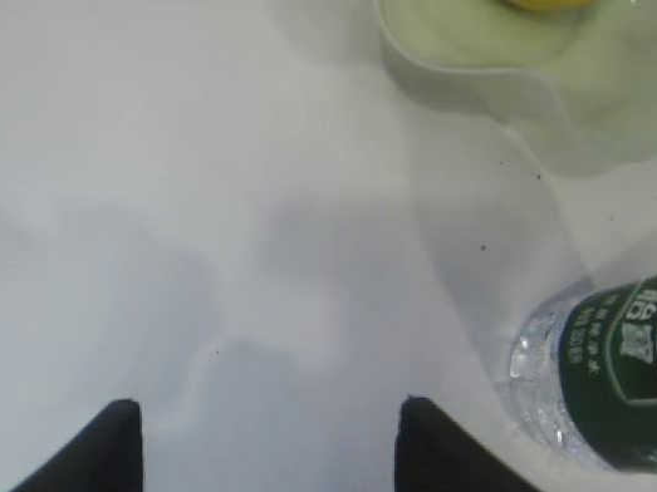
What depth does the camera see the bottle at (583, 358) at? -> 187 mm
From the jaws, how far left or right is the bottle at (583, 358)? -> 95 mm right
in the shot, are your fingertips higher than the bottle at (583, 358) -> no
